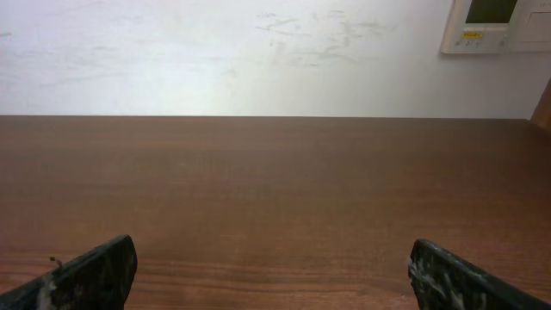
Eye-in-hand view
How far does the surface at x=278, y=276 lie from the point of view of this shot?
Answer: About 0.277 metres from the camera.
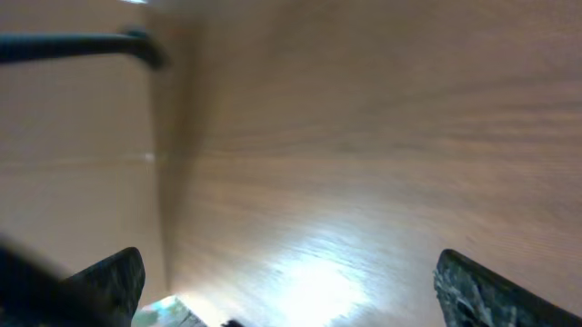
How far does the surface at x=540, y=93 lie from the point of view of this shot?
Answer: About 0.202 metres from the camera.
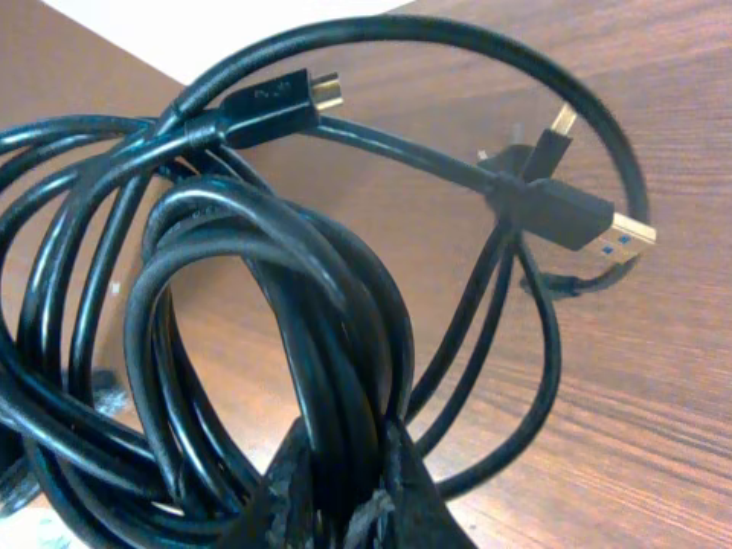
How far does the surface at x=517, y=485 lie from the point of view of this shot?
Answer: About 0.336 metres from the camera.
